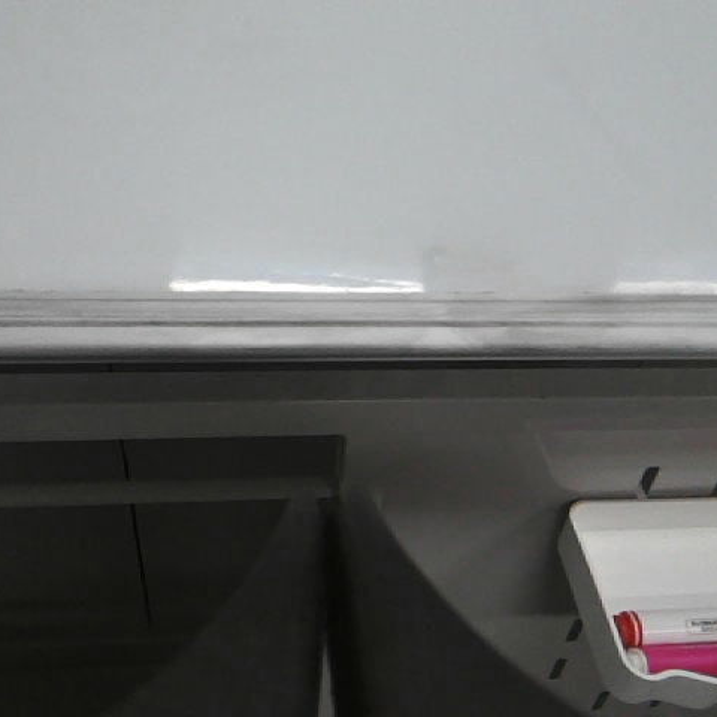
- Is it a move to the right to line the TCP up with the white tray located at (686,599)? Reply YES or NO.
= YES
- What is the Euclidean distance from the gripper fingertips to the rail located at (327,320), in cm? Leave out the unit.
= 12.1
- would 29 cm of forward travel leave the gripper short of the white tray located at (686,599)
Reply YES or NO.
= NO
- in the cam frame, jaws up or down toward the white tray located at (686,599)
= down
